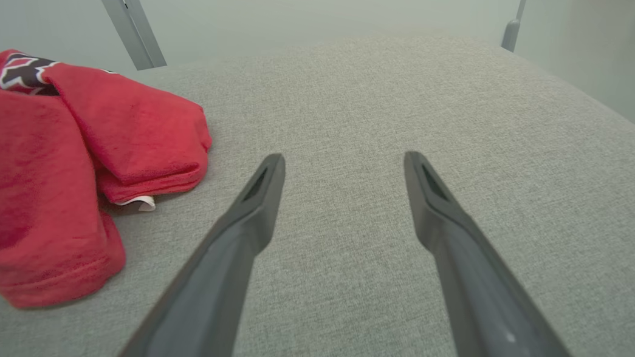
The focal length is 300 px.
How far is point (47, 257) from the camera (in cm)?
15.7
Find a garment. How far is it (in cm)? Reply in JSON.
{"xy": [24, 163], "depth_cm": 16.1}
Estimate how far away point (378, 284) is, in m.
0.172
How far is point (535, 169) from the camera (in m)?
0.230
